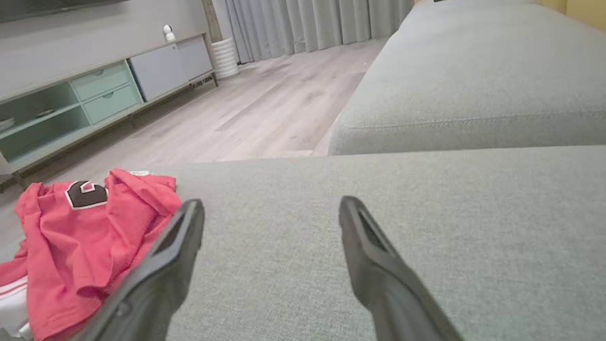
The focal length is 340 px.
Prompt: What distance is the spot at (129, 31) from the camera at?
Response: around 266.1 cm

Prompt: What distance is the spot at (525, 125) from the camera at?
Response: around 52.7 cm

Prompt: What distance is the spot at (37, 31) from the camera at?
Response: around 197.2 cm

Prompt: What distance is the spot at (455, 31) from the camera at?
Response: around 97.4 cm

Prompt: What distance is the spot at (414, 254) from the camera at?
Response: around 24.1 cm

